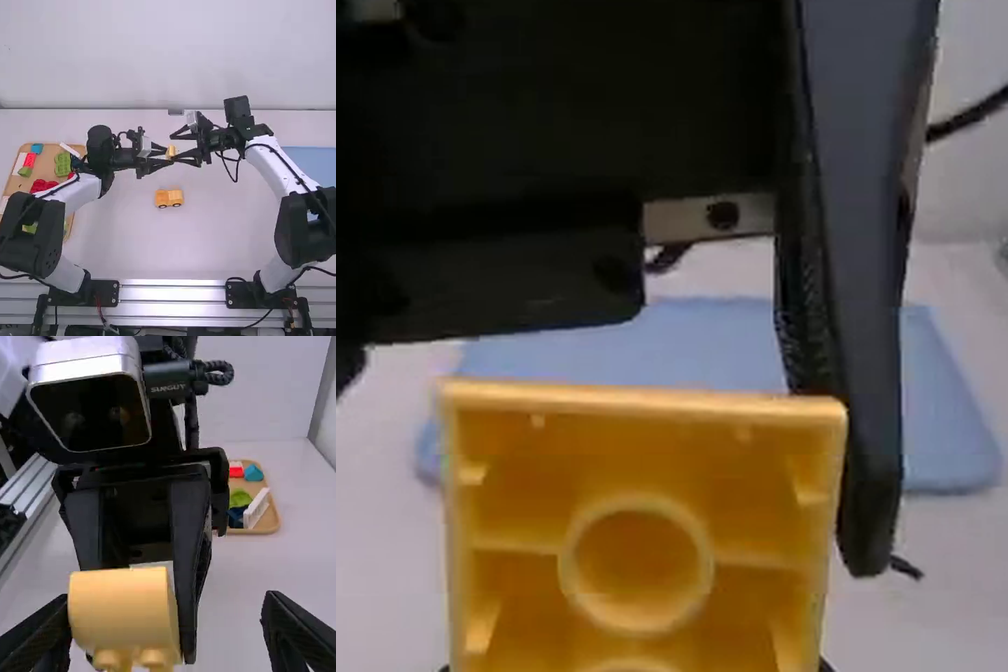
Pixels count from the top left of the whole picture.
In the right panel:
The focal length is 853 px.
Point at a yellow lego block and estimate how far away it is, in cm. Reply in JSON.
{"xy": [637, 651], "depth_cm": 7.6}
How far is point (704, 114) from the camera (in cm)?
13.2
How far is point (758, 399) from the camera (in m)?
0.070
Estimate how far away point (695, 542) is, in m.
0.071
